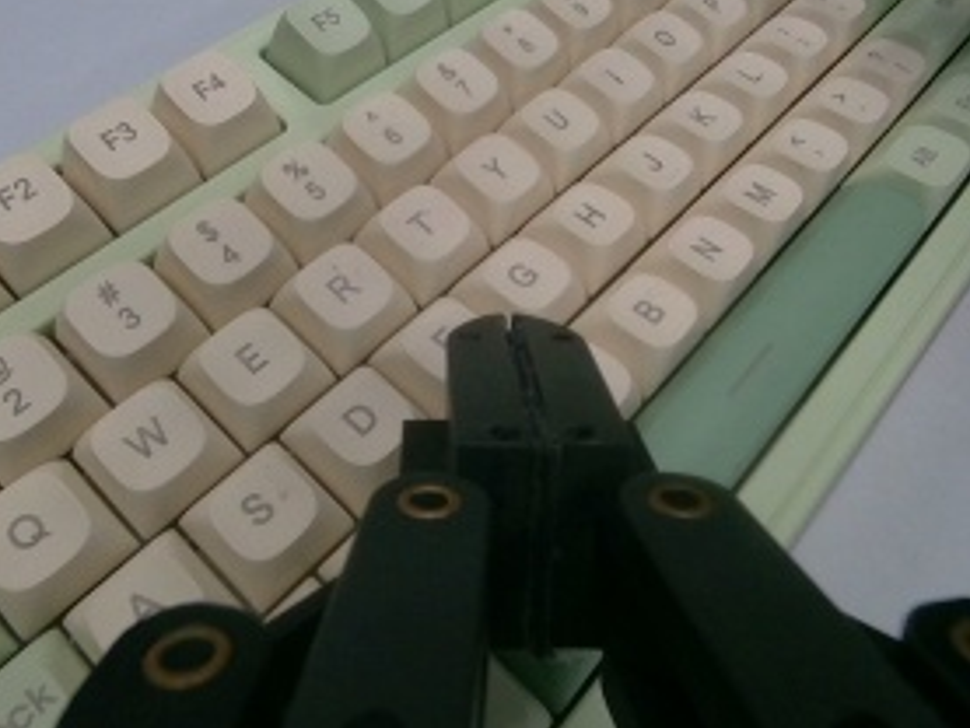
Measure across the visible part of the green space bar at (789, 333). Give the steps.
True size ≈ 1.8 cm
Endpoints: (742, 294), (825, 364)
Size in pixels = √((825 - 742)² + (364 - 294)²) = 109 px
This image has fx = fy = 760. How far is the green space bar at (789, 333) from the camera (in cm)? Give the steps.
Depth = focal length × true size / size in pixels = 760 × 1.8 / 109 = 12.6 cm
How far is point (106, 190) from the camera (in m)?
0.126
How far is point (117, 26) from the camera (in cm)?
20.5
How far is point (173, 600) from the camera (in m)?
0.097
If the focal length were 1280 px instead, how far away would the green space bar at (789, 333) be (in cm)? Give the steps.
Depth = focal length × true size / size in pixels = 1280 × 1.8 / 109 = 21.1 cm
